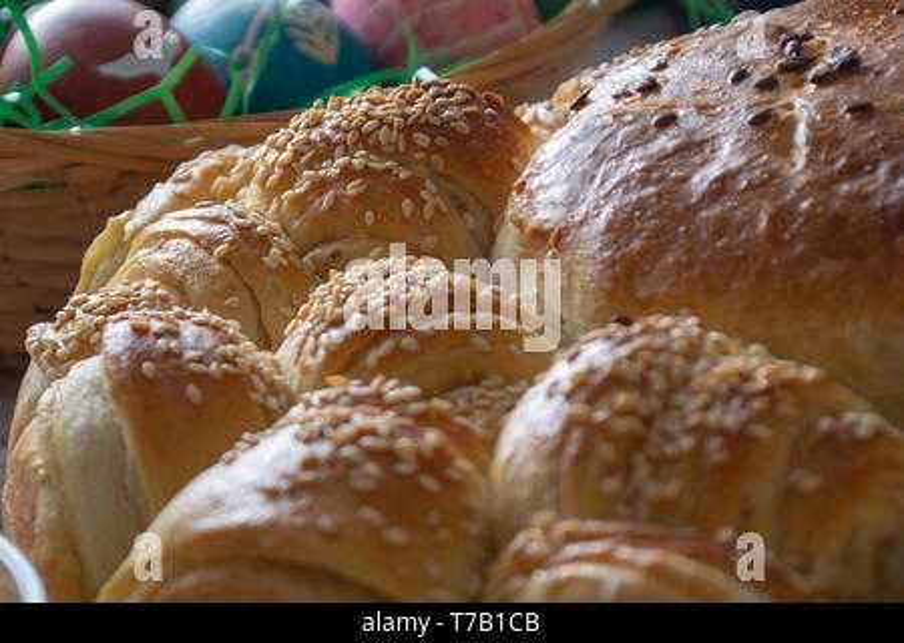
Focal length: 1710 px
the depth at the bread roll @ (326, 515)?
32.3 centimetres.
